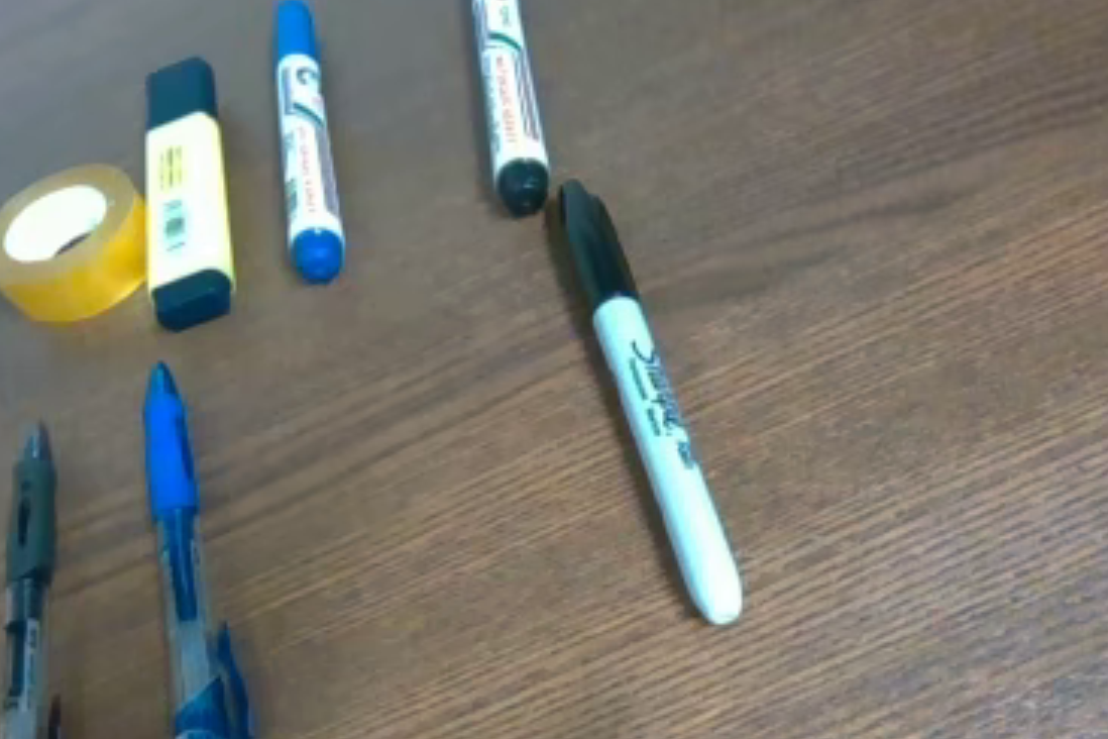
**If the photo is rotated 90 degrees clockwise, which ends up farther left: the blue pen at (207, 689) or the yellow highlighter at (189, 255)?**
the blue pen

**To drag a selection box from the center of the blue pen at (207, 689) to the center of the blue-capped whiteboard marker at (316, 234) in top-origin pixel coordinates, would the y displacement be negative or positive?**
negative

